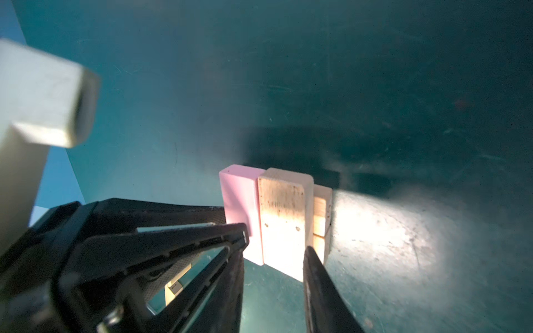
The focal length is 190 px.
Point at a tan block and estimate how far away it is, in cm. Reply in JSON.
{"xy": [286, 188], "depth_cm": 9.9}
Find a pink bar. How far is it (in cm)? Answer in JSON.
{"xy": [237, 176], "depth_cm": 11.5}
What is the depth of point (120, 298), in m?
0.07
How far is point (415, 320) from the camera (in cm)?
10.9
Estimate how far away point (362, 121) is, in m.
0.10
